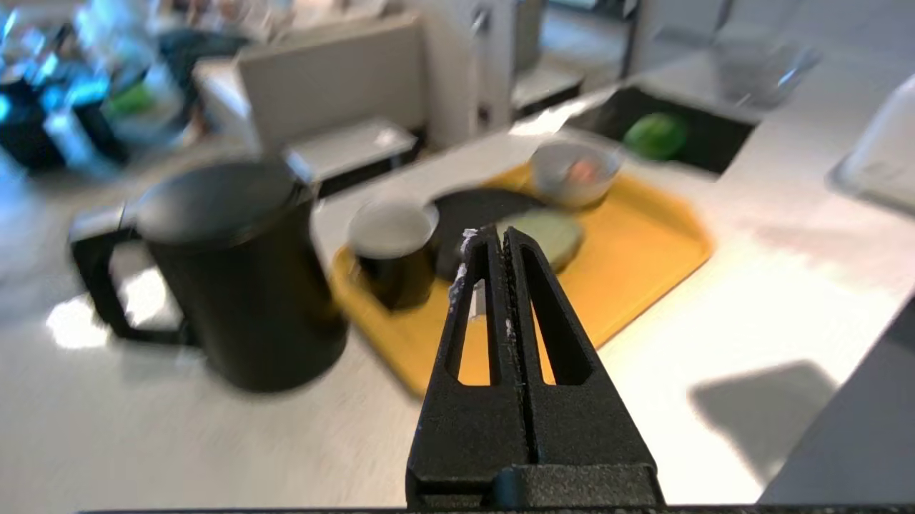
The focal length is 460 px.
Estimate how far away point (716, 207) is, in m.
0.657
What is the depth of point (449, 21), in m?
2.069
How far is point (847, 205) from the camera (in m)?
0.648
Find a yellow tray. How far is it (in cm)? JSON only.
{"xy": [646, 247], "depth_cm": 59.0}
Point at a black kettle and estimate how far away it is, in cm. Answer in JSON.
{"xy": [220, 220], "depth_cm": 33.5}
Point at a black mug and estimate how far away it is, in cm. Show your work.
Position in the image: (392, 225)
Edges: (388, 308), (394, 200)
Apparent size = √((394 − 388)² + (308 − 200)²) = 108 px
Actual size ≈ 11.6 cm
Depth = focal length × actual size ÷ apparent size = 460 × 11.6 ÷ 108 = 49.4 cm
